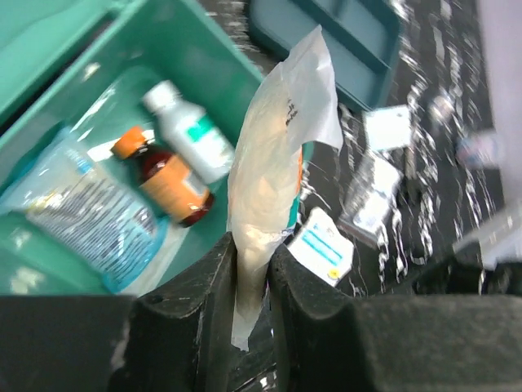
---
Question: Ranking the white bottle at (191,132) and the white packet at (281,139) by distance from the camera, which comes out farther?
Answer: white bottle

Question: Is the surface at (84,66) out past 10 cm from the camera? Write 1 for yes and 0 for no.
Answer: 1

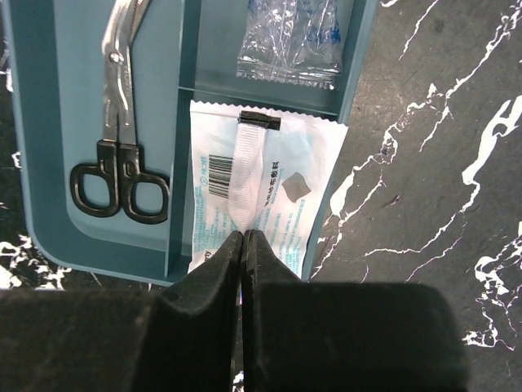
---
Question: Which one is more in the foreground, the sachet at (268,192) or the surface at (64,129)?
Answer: sachet at (268,192)

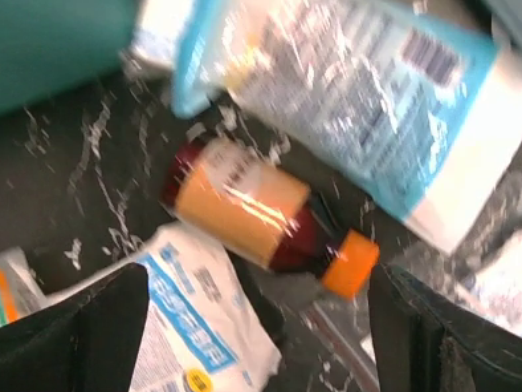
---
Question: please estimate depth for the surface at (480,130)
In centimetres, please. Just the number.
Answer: 22.6

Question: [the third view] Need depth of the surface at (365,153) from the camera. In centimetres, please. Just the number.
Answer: 23.3

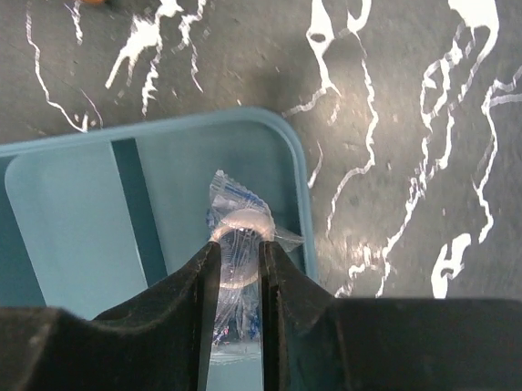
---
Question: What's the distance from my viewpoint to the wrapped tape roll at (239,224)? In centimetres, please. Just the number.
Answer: 15.3

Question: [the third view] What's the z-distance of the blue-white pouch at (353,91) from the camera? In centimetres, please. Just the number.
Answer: 22.6

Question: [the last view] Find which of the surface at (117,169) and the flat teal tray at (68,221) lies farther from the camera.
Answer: flat teal tray at (68,221)

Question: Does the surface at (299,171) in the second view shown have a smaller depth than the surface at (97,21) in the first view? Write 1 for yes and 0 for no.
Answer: 1

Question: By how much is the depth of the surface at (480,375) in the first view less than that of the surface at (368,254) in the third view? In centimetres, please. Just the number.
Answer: 19.9

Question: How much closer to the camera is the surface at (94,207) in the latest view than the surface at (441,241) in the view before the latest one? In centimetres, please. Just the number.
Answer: 5.5

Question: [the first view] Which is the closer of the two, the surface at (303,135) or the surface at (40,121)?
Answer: surface at (303,135)

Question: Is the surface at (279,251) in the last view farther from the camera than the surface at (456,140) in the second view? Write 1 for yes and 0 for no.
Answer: 0

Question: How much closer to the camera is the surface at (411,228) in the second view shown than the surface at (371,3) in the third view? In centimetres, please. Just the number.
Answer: 3.5

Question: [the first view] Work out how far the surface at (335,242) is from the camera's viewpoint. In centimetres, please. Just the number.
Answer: 41.2

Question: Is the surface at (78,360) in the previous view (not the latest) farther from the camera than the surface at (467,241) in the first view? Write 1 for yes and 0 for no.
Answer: 0

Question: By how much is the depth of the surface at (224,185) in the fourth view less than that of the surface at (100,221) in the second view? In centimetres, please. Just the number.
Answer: 3.8

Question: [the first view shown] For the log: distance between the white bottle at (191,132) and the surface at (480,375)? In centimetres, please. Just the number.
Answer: 28.2

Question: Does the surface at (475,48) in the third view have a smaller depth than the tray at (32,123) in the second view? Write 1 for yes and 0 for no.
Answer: 0

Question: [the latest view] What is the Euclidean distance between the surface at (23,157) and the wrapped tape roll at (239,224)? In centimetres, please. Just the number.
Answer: 11.6

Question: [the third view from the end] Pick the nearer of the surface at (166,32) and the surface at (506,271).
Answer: surface at (166,32)

